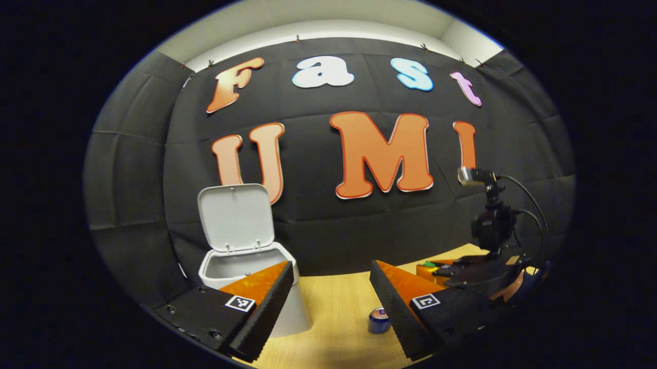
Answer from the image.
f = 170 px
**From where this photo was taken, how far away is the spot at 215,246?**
37 centimetres.

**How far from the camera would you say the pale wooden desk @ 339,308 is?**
42 centimetres.

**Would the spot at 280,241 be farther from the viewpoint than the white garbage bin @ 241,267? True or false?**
True.

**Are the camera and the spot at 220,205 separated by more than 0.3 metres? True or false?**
True.

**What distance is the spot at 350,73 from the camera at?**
53 centimetres.

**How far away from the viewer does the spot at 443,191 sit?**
59 centimetres.

